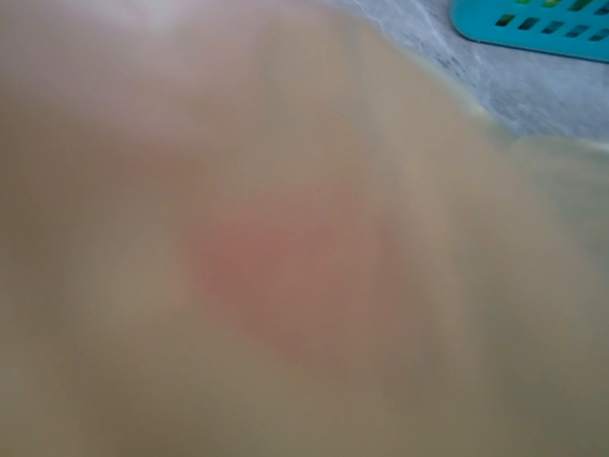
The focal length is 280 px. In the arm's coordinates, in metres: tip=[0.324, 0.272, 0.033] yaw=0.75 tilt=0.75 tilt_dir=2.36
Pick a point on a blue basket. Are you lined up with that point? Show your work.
Blue basket: at (603, 17)
Where the gripper would land if lowered vertically: (290, 365)
Offset right in the picture ≈ 0.135 m
Offset up in the picture ≈ 0.133 m
Picture right, in the arm's axes = (cos(yaw), sin(yaw)) = (cos(0.75), sin(0.75)) = (0.732, 0.682)
Picture up, in the arm's axes = (-sin(yaw), cos(yaw)) = (-0.682, 0.732)
Move = offset right × picture right + offset up × picture up = 0.135 × (0.732, 0.682) + 0.133 × (-0.682, 0.732) = (0.008, 0.189) m
Goal = tip + move = (0.324, 0.272) + (0.008, 0.189) = (0.332, 0.461) m
Length of the move = √(0.008² + 0.189²) = 0.189 m
Lined up (within 0.02 m)? 0.189 ≥ 0.02, so no
